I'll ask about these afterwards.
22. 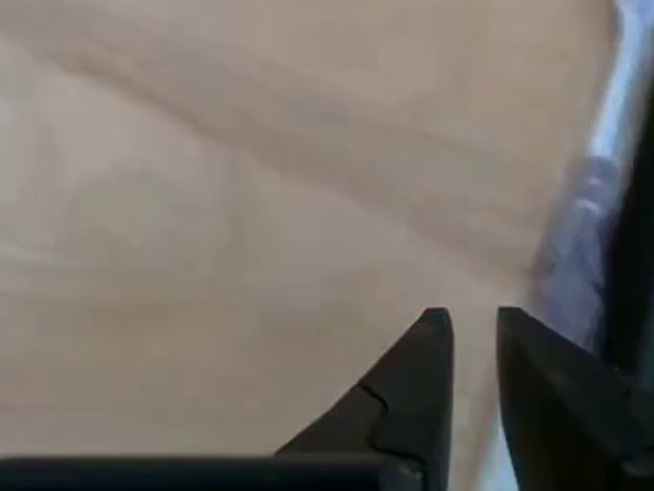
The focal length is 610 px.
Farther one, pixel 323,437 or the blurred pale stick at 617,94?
blurred pale stick at 617,94
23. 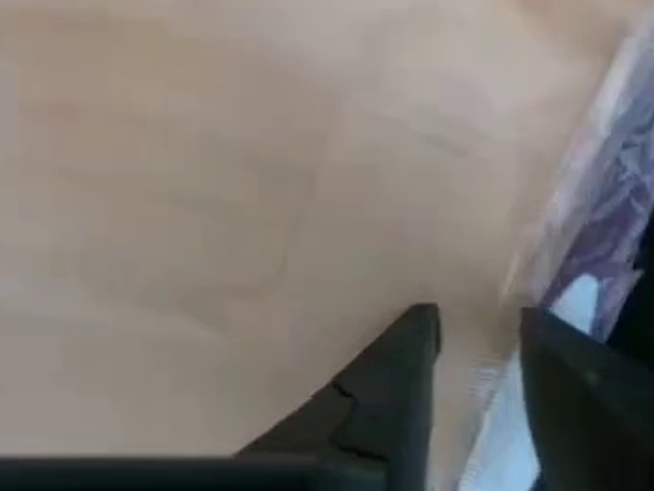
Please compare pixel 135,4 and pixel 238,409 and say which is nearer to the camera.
pixel 135,4
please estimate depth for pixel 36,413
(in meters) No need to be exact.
0.10
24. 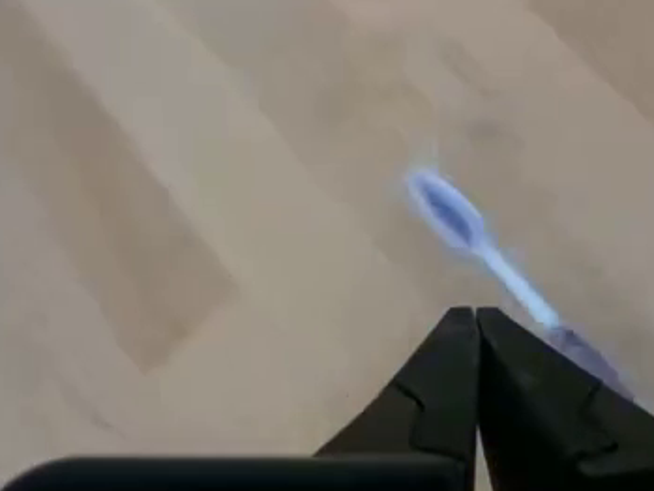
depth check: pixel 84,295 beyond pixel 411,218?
Yes
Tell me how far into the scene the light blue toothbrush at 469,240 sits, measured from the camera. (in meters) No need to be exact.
0.19
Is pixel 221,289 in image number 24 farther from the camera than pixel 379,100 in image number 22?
Yes
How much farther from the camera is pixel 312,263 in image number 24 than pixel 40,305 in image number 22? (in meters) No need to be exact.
0.09
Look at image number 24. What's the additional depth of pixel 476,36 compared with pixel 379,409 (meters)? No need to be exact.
0.13
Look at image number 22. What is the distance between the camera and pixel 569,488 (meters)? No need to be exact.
0.07
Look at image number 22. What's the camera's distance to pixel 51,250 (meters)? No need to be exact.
0.12
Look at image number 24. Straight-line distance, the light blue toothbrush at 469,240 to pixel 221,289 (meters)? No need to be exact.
0.09
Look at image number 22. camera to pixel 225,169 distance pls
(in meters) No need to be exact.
0.12
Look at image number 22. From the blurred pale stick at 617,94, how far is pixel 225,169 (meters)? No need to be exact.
0.09
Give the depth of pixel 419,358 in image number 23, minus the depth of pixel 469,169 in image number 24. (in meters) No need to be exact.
-0.11
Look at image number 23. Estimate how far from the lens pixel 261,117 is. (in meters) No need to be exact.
0.09
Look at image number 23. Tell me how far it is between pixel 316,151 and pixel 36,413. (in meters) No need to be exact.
0.06
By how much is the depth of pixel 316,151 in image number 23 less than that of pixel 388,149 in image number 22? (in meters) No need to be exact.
0.04
